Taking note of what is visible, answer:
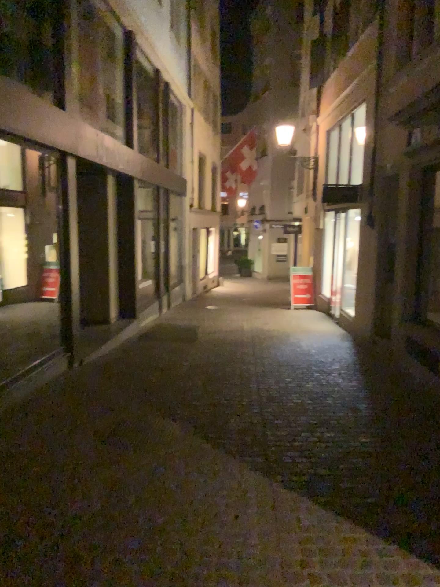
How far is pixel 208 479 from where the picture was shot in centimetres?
335

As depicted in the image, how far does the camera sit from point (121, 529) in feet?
8.90

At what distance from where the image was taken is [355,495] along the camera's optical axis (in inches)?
124

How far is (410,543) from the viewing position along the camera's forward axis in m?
2.64

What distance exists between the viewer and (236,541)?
2643 mm

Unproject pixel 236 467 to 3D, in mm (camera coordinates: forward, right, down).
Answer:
(3541, 122, 1304)

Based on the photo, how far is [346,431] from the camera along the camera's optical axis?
13.8 ft

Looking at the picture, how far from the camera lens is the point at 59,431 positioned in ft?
13.4

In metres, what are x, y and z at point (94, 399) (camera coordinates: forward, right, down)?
(4.87, -1.24, 1.11)

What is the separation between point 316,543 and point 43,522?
1.51 m

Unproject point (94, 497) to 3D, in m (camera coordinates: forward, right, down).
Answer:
(3.04, -0.78, 1.30)

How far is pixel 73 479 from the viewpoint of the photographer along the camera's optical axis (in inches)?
129

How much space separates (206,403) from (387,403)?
1799mm

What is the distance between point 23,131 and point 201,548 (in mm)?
3929

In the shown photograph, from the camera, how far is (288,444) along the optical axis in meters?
3.95
